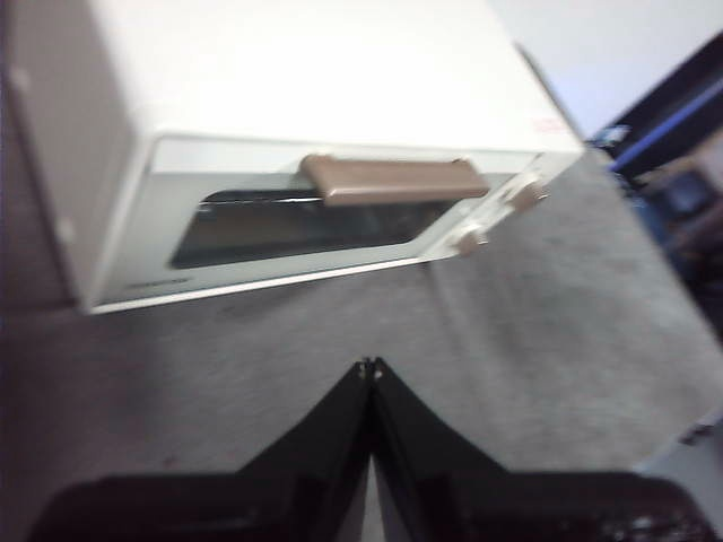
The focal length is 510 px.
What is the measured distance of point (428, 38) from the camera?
1.173 feet

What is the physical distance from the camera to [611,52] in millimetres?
1209

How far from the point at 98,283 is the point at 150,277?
2.9 cm

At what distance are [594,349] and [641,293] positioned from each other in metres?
0.206

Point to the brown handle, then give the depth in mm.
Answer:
[392,180], 277 mm

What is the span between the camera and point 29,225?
14.05 inches

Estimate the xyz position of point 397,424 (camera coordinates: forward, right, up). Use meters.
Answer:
(0.094, 0.005, -0.028)

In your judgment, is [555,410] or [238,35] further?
[555,410]

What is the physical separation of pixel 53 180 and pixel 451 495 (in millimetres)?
337

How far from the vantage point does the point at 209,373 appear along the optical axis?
0.374 m

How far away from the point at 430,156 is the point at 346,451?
247 millimetres

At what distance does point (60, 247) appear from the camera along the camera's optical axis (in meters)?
0.360

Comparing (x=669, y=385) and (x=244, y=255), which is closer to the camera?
(x=244, y=255)

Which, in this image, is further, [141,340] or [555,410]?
[555,410]

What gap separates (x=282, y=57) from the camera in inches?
10.15

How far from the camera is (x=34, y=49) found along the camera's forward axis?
0.301 m

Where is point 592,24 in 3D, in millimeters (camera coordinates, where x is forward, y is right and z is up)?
(1088, 469, 523)

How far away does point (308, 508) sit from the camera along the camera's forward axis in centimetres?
6.4
